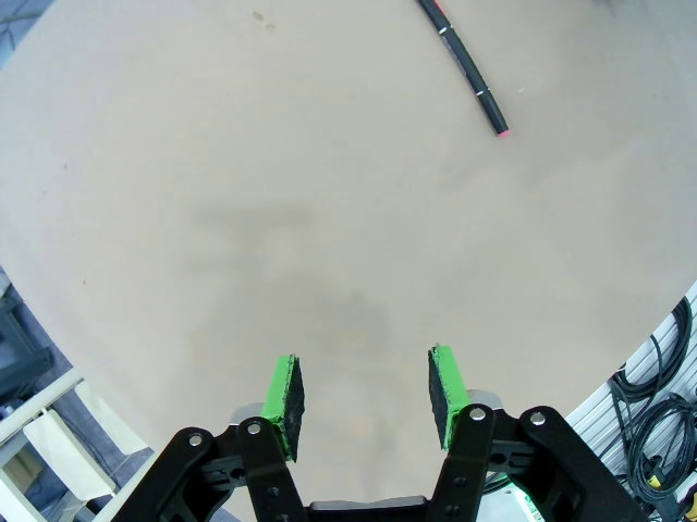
(1) Estimate the distance from the camera to the surface at <148, 25>. Use centimetres.
Solution: 23
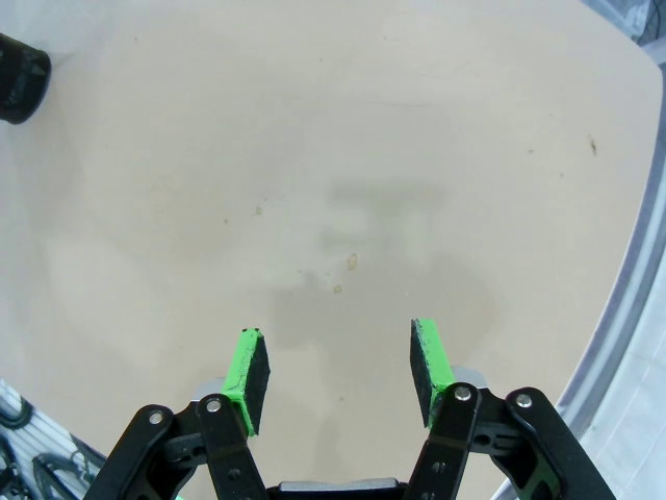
(2) Estimate the distance from the camera to the surface at <77, 377>. Use centimetres.
Solution: 29
